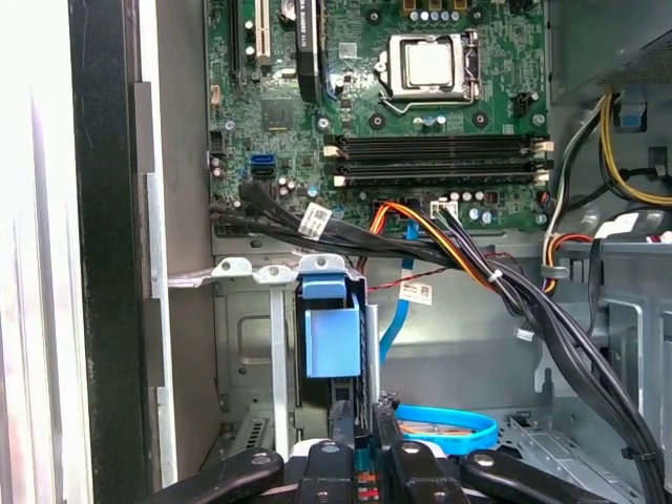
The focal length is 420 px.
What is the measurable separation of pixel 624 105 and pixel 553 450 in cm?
25.8

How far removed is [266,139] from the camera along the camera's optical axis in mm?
294

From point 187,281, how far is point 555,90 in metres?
0.295

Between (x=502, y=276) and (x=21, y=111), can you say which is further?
(x=21, y=111)

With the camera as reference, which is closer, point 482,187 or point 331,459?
point 331,459

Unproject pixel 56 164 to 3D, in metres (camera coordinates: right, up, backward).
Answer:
(-0.209, 0.070, -0.309)

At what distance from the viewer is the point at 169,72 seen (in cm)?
22.6

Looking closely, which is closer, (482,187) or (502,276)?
(502,276)

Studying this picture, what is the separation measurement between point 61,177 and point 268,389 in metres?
0.222

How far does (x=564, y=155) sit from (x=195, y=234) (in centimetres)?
26.5

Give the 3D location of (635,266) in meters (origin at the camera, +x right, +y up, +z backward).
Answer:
(0.162, -0.004, -0.222)

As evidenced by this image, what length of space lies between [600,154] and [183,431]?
0.317 meters

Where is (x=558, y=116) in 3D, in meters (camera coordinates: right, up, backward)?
(0.169, 0.107, -0.312)

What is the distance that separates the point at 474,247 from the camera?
0.251 m

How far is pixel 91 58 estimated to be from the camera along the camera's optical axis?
138 millimetres

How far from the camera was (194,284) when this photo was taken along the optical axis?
159 millimetres

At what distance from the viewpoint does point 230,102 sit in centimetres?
29.3

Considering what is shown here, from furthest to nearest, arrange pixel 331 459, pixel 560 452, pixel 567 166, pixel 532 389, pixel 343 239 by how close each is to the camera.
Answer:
pixel 532 389 > pixel 567 166 > pixel 560 452 > pixel 343 239 > pixel 331 459

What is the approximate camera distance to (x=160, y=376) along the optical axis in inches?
5.80

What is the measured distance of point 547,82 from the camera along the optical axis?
1.004ft

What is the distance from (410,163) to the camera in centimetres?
29.3

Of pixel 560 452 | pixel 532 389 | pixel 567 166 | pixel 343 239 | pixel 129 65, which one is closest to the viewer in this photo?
pixel 129 65

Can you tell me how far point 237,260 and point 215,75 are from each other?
0.637 ft
